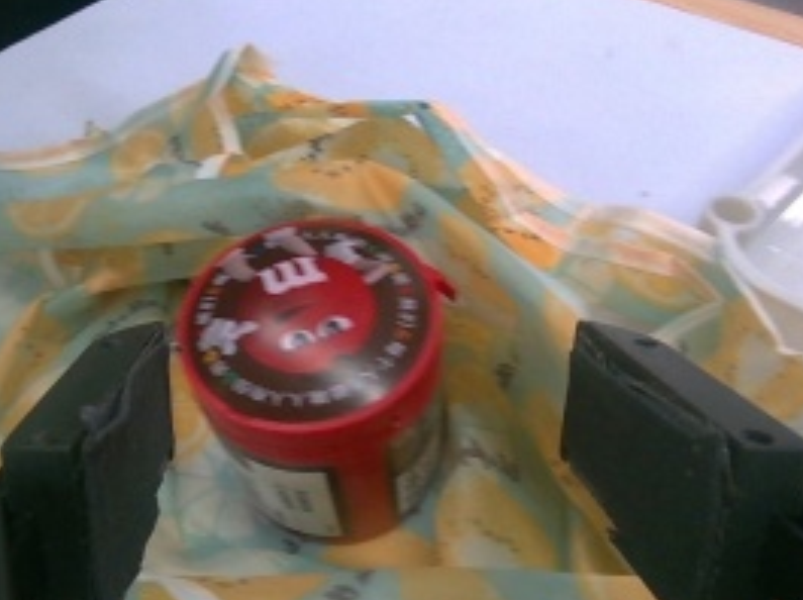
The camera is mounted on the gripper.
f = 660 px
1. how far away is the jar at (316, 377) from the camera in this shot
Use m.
around 0.146 metres
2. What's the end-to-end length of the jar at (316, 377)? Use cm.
around 8.4 centimetres
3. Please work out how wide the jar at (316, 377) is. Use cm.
around 5.8 centimetres
